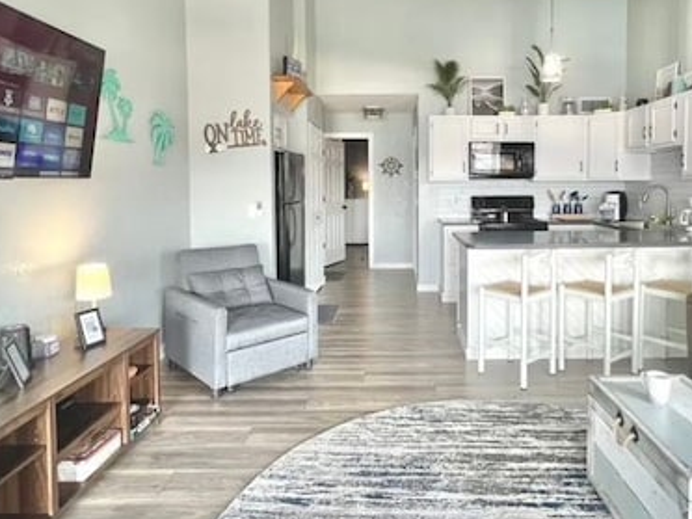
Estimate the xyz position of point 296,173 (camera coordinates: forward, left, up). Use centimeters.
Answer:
(552, 47, 88)

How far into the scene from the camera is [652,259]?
4025 mm

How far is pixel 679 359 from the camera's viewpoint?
411 centimetres

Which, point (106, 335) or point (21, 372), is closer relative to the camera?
point (21, 372)

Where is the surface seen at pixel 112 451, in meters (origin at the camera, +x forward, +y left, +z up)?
(2.92, 1.12, -0.92)

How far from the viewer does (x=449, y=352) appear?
4451mm

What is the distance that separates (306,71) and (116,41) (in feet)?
8.20

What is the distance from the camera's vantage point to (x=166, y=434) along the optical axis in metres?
3.28

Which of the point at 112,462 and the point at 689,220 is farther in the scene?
the point at 689,220

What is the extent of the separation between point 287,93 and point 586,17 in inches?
146

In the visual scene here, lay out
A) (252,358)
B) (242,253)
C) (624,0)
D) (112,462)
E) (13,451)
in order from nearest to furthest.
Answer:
(13,451) → (112,462) → (252,358) → (242,253) → (624,0)

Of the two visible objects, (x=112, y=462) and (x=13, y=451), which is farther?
(x=112, y=462)

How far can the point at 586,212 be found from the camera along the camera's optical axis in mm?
6280

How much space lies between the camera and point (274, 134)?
4.84 metres

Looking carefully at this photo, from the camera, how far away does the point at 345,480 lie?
2.65 metres

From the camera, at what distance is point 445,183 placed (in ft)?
21.6

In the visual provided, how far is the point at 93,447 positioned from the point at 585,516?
2225 mm

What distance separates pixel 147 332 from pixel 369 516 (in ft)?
5.45

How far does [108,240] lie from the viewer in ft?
12.4

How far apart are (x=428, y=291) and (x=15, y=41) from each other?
5.04 m

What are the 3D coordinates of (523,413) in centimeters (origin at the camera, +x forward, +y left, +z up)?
(325, -107, -91)

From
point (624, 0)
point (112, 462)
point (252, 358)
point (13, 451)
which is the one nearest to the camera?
point (13, 451)

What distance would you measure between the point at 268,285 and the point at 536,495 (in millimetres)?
2581
